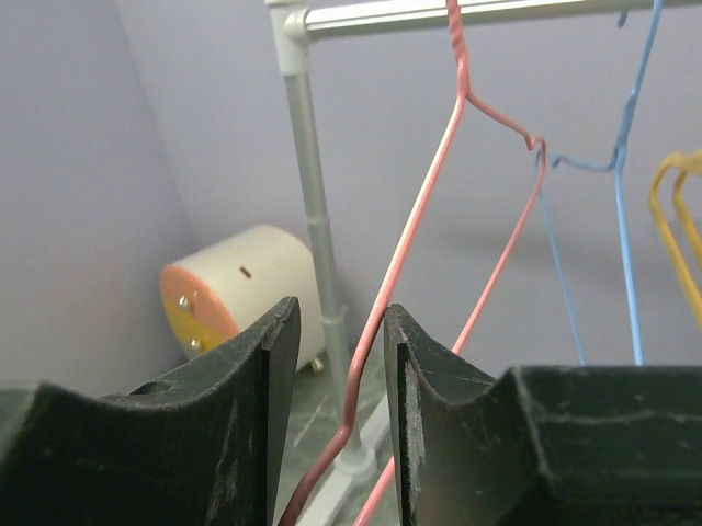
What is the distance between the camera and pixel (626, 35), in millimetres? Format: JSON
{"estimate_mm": 442}
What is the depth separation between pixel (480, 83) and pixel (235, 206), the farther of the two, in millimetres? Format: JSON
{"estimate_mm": 232}
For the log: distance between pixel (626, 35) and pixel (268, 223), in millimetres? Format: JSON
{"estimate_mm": 554}
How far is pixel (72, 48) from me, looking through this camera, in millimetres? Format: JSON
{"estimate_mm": 582}
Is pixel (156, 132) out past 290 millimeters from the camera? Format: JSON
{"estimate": true}
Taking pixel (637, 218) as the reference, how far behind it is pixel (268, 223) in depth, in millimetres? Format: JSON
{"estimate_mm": 223}
